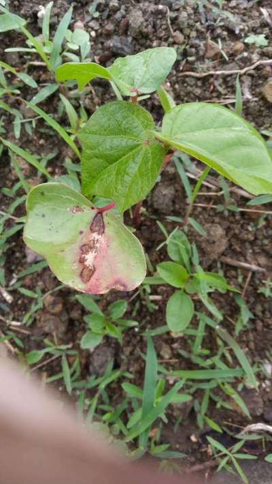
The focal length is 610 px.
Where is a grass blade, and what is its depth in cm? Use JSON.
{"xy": [149, 386], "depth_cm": 25.5}
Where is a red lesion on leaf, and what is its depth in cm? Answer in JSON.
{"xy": [91, 248], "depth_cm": 22.7}
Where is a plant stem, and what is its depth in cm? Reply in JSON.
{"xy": [196, 192], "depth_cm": 26.6}
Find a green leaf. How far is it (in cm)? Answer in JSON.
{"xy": [82, 240], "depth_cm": 22.7}
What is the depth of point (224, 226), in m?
0.28
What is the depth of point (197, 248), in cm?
27.9
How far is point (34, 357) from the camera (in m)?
0.28
